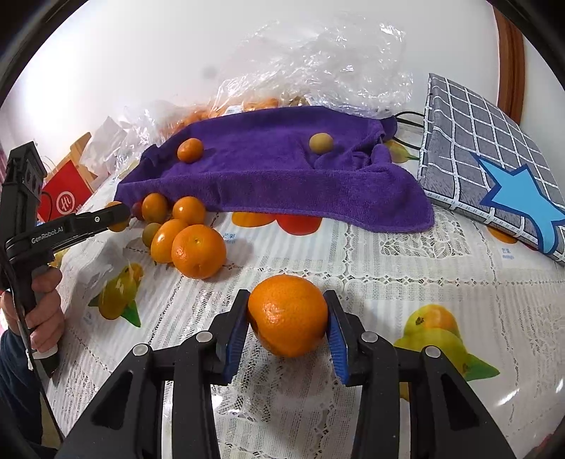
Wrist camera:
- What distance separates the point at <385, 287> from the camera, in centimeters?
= 12.6
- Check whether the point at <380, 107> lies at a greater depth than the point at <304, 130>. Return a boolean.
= false
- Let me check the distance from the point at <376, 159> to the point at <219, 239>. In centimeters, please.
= 14.8
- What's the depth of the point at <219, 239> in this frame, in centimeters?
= 14.8
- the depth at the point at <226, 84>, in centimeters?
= 39.0
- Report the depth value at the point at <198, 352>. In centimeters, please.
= 6.6
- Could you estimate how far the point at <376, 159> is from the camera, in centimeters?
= 17.3
